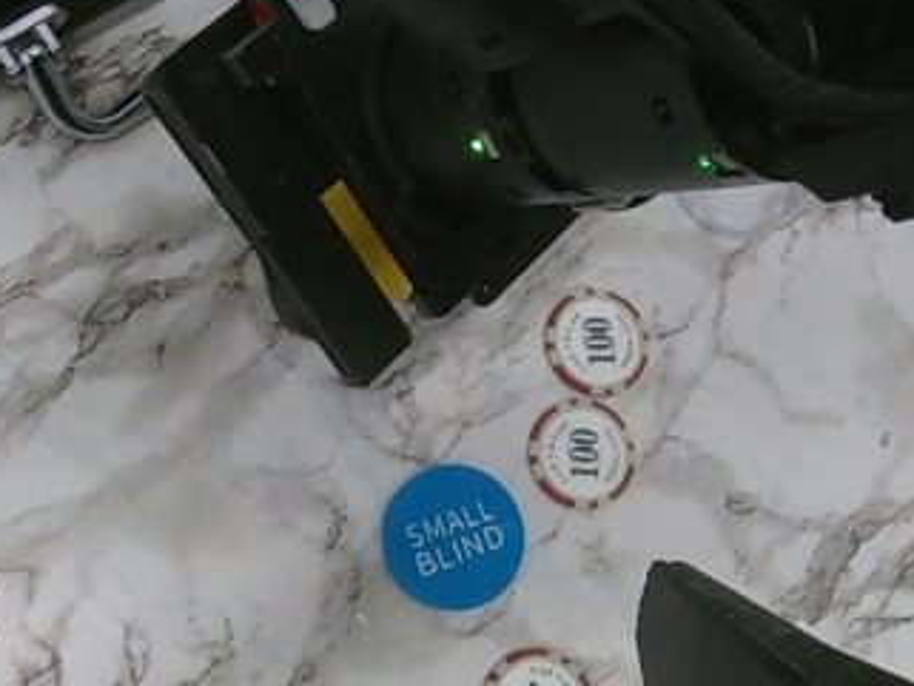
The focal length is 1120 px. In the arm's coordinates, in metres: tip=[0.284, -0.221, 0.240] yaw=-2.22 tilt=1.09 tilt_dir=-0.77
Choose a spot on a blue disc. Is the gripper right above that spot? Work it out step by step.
Blue disc: pixel (451, 536)
Going straight down, the gripper lands at: (185, 645)
Error right in the image ≈ 0.089 m
Error up in the image ≈ 0.036 m
Image right, in the arm's axes = (cos(yaw), sin(yaw)) = (cos(-2.22), sin(-2.22)) = (-0.605, -0.797)
Image up, in the arm's axes = (-sin(yaw), cos(yaw)) = (0.797, -0.605)
Move = error right * image right + error up * image up = 0.089 * (-0.605, -0.797) + 0.036 * (0.797, -0.605) = (-0.025, -0.093) m
Target = tip + move = (0.284, -0.221) + (-0.025, -0.093) = (0.259, -0.314) m
Length of the move = sqrt((-0.025)^2 + (-0.093)^2) = 0.096 m
Lined up (within 0.02 m)? 0.096 >= 0.02, so no
